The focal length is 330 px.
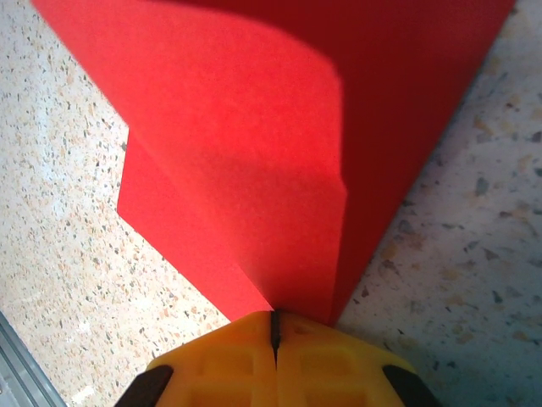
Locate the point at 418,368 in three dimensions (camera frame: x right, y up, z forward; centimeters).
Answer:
(3.2, -3.6, 7.3)

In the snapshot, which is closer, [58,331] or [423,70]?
[423,70]

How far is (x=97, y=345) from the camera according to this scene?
6.78 inches

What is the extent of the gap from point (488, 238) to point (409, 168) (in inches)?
0.76

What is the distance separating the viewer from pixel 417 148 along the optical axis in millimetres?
63

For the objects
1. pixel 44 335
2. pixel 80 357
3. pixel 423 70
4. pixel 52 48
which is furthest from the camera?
pixel 44 335

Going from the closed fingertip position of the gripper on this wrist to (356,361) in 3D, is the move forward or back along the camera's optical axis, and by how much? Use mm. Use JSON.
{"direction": "back", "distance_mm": 29}

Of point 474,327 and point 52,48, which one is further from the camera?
point 52,48

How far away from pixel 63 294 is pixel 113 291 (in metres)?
0.061

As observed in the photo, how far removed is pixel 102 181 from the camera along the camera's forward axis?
0.461ft

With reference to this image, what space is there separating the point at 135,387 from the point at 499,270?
2.69 inches

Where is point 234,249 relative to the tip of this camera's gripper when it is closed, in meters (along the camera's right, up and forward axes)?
(-0.012, 0.023, 0.001)

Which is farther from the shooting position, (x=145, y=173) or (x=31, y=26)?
(x=31, y=26)

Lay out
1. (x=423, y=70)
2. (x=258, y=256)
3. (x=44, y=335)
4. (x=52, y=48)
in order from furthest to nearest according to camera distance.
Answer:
1. (x=44, y=335)
2. (x=52, y=48)
3. (x=258, y=256)
4. (x=423, y=70)

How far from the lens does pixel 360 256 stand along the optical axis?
2.95 inches

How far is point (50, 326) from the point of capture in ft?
0.692

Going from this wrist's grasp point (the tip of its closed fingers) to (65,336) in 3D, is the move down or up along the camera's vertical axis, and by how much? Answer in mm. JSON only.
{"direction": "down", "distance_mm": 43}

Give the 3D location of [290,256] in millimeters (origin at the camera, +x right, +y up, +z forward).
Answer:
(5, -12, 83)

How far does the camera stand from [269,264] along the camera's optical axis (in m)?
0.088

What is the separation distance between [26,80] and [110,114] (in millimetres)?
81

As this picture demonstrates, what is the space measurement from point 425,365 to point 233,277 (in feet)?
0.181

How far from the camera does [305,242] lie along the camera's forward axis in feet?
0.262

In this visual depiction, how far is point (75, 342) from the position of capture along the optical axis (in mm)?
190

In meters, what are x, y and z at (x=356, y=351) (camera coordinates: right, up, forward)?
(0.017, -0.030, 0.068)

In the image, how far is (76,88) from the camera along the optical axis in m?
0.141

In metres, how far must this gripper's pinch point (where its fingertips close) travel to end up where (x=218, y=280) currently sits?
0.025
